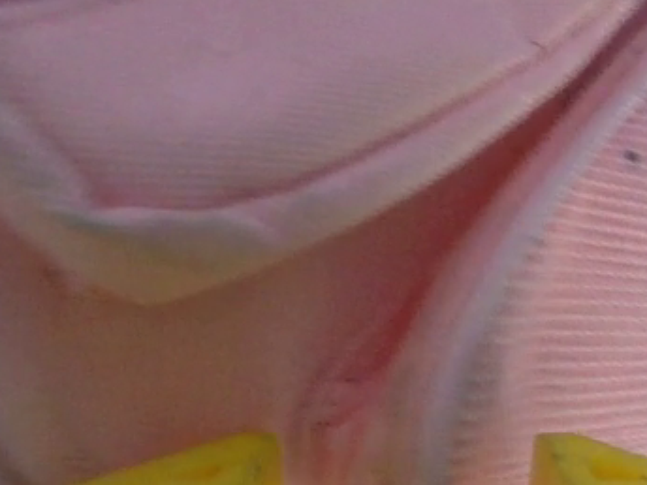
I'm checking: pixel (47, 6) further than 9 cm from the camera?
no

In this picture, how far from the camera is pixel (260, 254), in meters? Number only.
0.079

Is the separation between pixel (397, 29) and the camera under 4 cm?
no

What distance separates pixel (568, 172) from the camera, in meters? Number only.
0.112

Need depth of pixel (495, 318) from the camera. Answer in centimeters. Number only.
10.0

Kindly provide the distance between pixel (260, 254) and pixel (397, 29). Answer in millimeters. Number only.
32

